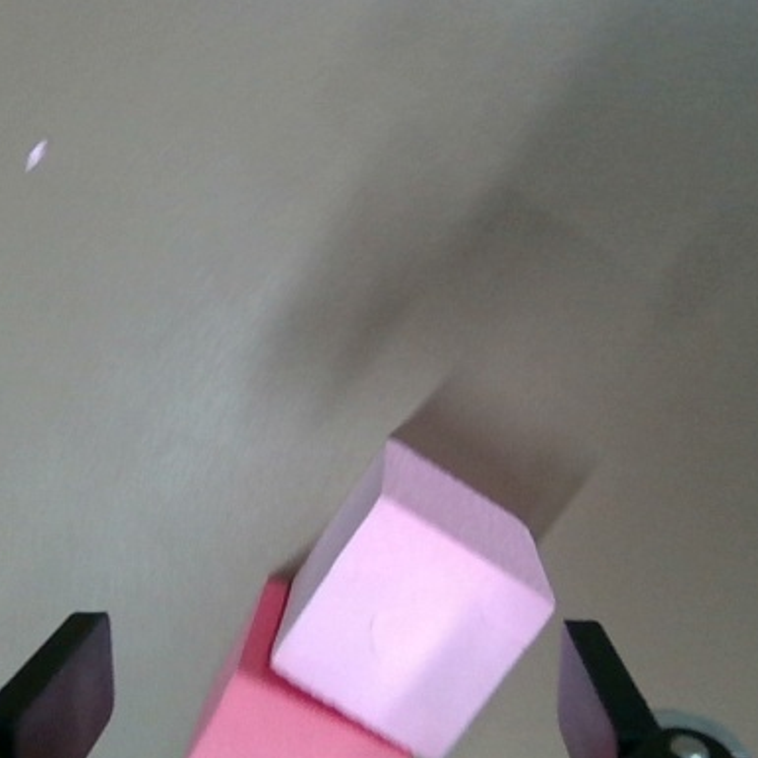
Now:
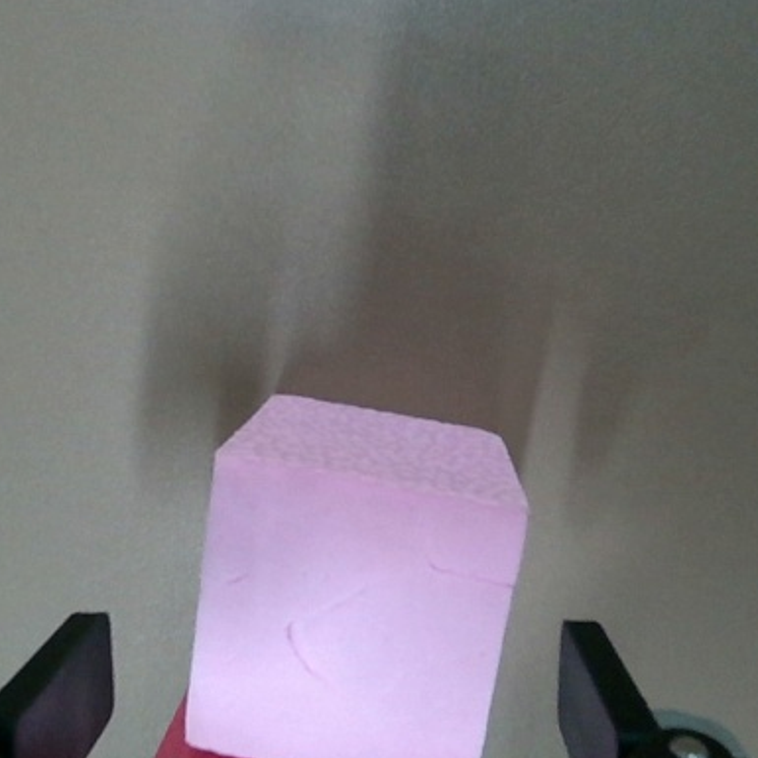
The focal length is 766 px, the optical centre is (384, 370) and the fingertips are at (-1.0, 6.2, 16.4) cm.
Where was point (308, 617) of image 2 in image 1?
[387, 615]
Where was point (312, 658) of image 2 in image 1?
[378, 643]
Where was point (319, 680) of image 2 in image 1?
[376, 658]
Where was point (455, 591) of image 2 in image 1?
[488, 636]
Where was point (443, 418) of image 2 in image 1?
[502, 502]
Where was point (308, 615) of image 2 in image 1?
[387, 613]
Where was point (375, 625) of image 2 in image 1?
[428, 637]
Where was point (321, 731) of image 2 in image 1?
[363, 691]
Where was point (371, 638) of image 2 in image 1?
[421, 645]
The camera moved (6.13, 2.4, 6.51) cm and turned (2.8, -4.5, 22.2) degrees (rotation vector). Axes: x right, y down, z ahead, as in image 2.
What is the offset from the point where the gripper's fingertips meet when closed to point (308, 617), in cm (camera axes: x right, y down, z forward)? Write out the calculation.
In image 1: (387, 615)
Lens distortion: small
Corrected for the turn = (387, 615) rotated by (-2.8, 4.5, -22.2) degrees = (549, 627)
Parallax in x = 549 − 308 = 241 px
Pixels from centre = 549 − 384 = 165 px
Depth = (focal length × move right − pixels from centre × move ahead) / parallax = (766 × 6.13 − 165 × 6.51) / 241 = (4695.58 − 1074.15) / 241 = 3621.43 / 241 = 15.0 cm
Right of the camera = (x − centre x) × depth / focal length = (308 − 384) × 15.0 / 766 = -1.5 cm
Down from the camera = (y − centre y) × depth / focal length = (617 − 370) × 15.0 / 766 = 4.8 cm
From the fingertips = (right, down, depth) − fingertips = (-1.5, 4.8, 15.0) − (-1.0, 6.2, 16.4) = (-0.5, -1.4, -1.4) cm
Is that point where the fingertips would close? maybe
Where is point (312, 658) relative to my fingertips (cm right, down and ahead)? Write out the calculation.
In image 1: (378, 643)
Lens distortion: small
Corrected for the turn = (378, 643) rotated by (-2.8, 4.5, -22.2) degrees = (551, 657)
Parallax in x = 551 − 312 = 239 px
Pixels from centre = 551 − 384 = 167 px
Depth = (focal length × move right − pixels from centre × move ahead) / parallax = (766 × 6.13 − 167 × 6.51) / 239 = (4695.58 − 1087.17) / 239 = 3608.41 / 239 = 15.1 cm
Right of the camera = (x − centre x) × depth / focal length = (312 − 384) × 15.1 / 766 = -1.4 cm
Down from the camera = (y − centre y) × depth / focal length = (658 − 370) × 15.1 / 766 = 5.7 cm
From the fingertips = (right, down, depth) − fingertips = (-1.4, 5.7, 15.1) − (-1.0, 6.2, 16.4) = (-0.4, -0.5, -1.3) cm
Is that point where the fingertips would close? yes
